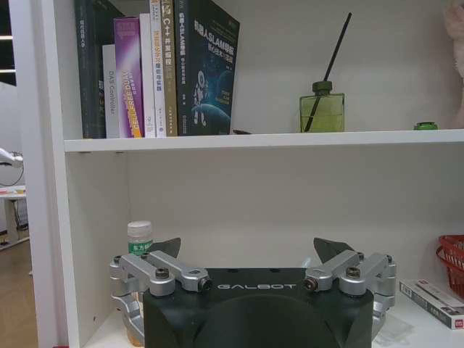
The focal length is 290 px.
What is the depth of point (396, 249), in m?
0.206
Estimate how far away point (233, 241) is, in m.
0.211
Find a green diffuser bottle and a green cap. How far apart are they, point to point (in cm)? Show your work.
Green diffuser bottle: at (322, 109), depth ≈ 18.1 cm
Green cap: at (322, 86), depth ≈ 18.0 cm
Gap in the image plane ≈ 1.4 cm
Depth gap = 18.1 - 18.0 = 0.1 cm
Straight-line distance = √(gap in the image plane² + depth gap²) = √(1.4² + 0.1²) = 1.4 cm
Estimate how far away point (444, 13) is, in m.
0.178
